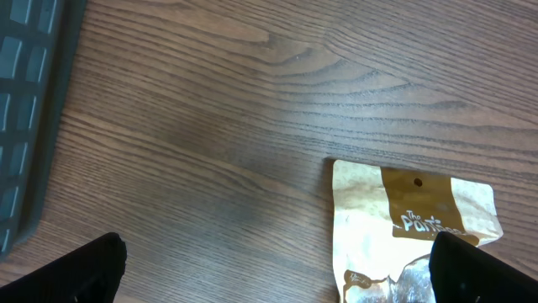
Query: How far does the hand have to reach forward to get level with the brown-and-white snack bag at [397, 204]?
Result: The brown-and-white snack bag at [397, 204] is 125 mm ahead.
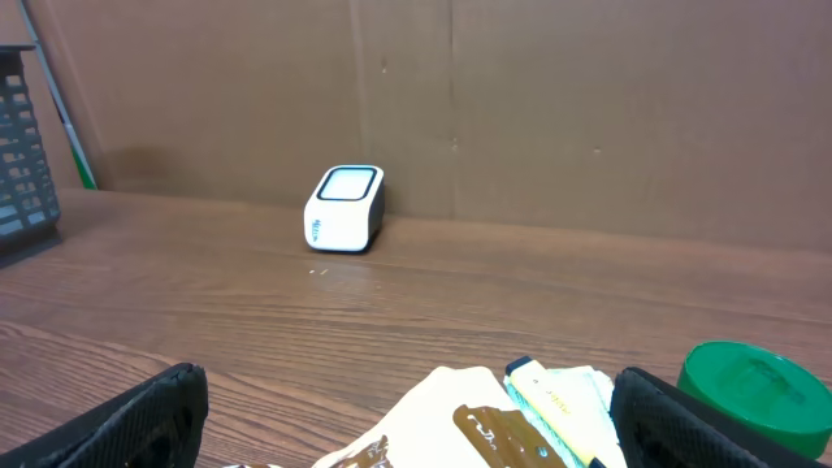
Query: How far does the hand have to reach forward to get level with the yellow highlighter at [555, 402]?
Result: The yellow highlighter at [555, 402] is 137 mm ahead.
